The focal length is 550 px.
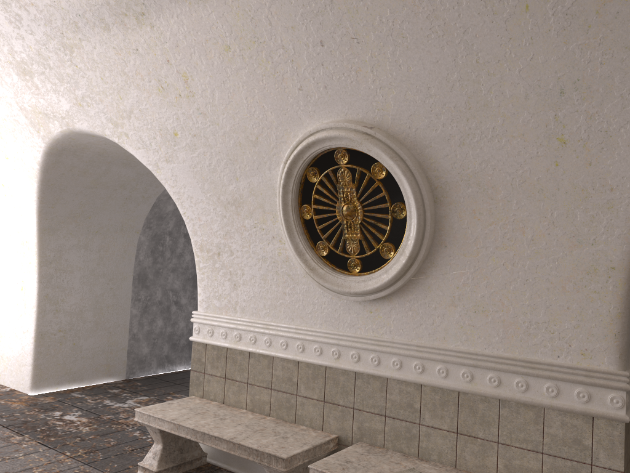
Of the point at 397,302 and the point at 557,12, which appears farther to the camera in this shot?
the point at 397,302

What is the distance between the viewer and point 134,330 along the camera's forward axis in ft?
24.5

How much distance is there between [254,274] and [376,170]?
1.43 m

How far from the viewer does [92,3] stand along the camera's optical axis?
3953 mm

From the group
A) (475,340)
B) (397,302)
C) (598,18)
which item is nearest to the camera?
(598,18)

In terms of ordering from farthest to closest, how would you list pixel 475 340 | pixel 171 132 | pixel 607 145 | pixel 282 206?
pixel 171 132 > pixel 282 206 > pixel 475 340 > pixel 607 145

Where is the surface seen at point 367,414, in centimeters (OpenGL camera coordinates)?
(36, -122, -374)

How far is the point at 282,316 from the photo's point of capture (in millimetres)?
4236

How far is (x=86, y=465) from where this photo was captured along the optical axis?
435cm

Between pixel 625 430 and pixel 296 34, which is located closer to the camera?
pixel 625 430

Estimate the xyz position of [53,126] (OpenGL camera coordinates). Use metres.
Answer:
(-2.57, 1.08, -5.35)

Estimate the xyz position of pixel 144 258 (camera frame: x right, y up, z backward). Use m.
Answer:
(-2.37, -0.31, -7.56)

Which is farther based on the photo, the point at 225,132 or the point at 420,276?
the point at 225,132

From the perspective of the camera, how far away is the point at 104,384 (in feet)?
23.1

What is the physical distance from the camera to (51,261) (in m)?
6.51

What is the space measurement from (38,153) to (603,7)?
5.33 m

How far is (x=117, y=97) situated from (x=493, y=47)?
10.3 feet

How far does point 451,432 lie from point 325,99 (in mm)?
2255

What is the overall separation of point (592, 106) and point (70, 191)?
218 inches

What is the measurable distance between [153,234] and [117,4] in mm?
4137

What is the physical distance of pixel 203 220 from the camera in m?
4.64

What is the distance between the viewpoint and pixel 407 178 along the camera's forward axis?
11.0ft

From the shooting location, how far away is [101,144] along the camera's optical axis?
573 centimetres
